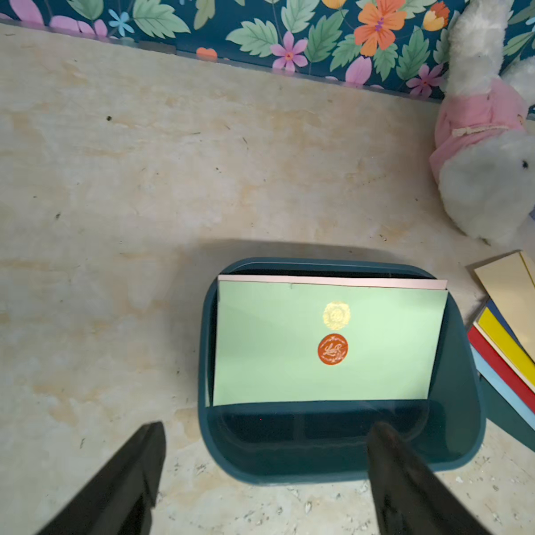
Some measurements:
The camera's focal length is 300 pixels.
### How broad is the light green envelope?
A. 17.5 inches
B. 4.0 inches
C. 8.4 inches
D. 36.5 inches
B

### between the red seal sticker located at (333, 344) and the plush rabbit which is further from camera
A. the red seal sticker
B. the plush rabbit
B

